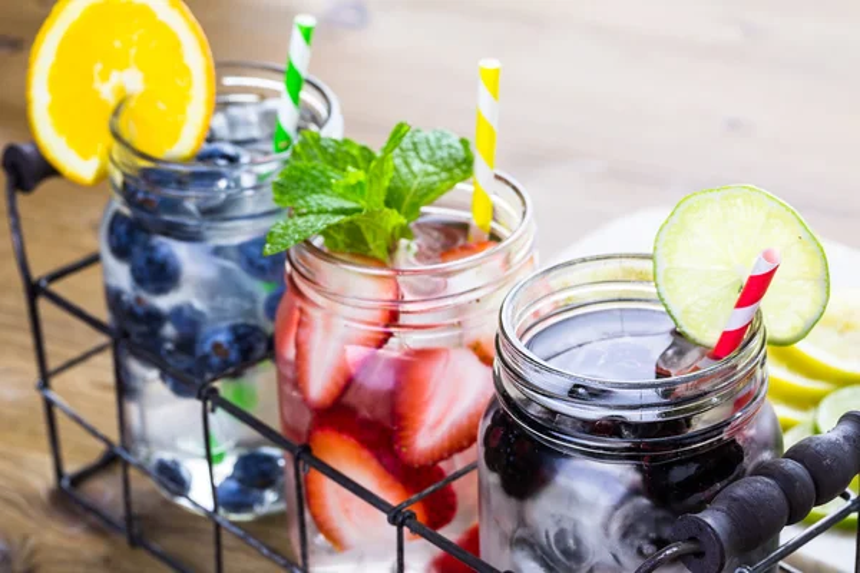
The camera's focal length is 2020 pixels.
The width of the lime slice at (728, 259) is 4.6 cm.
Along its longest axis, the glass jar with blueberries at (204, 287) measures 13.7 cm.
The width across the glass jar with strawberries at (389, 331) works out to 6.1 cm.
